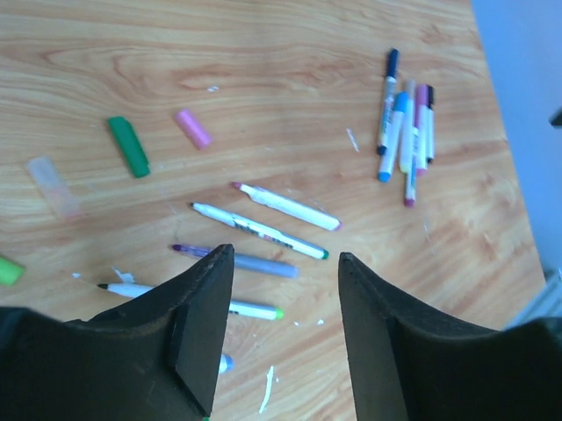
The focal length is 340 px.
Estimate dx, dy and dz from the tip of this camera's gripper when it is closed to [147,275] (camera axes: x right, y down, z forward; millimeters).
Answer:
(-92, 23, 80)

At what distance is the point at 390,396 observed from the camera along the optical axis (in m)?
0.072

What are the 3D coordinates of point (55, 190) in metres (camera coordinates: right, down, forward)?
(-0.138, -0.014, 0.204)

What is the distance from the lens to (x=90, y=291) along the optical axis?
20.9 cm

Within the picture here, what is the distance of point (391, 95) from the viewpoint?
395 mm

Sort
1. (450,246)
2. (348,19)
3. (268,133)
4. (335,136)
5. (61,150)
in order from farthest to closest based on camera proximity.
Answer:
(450,246), (348,19), (335,136), (268,133), (61,150)

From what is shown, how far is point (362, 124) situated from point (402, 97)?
2.98 inches

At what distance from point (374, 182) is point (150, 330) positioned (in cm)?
33.6

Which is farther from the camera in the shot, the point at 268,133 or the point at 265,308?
the point at 268,133

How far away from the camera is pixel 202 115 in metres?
0.269

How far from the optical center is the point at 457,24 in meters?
0.536

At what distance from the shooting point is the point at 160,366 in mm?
68

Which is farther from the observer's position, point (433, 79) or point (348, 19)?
point (433, 79)

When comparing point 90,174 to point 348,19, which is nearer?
point 90,174

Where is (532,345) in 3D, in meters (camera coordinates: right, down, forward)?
(0.026, 0.014, 0.035)

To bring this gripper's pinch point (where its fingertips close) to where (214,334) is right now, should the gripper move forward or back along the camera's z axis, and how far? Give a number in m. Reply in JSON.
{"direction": "back", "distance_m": 0.034}

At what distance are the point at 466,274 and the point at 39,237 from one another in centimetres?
46.0

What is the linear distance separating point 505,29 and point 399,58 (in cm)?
30.7

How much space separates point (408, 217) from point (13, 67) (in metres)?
0.372

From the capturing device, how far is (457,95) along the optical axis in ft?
1.652

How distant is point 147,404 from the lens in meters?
0.068

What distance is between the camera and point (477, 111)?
1.747ft

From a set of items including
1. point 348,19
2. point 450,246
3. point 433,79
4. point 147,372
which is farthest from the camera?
point 433,79

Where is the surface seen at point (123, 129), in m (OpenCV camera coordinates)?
(-0.107, -0.055, 0.224)

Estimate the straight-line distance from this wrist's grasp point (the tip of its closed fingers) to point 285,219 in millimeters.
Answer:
150

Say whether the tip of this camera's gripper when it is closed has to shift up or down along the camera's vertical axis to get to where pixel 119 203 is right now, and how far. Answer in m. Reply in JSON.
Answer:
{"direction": "up", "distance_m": 0.025}

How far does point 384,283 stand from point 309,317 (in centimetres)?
20.5
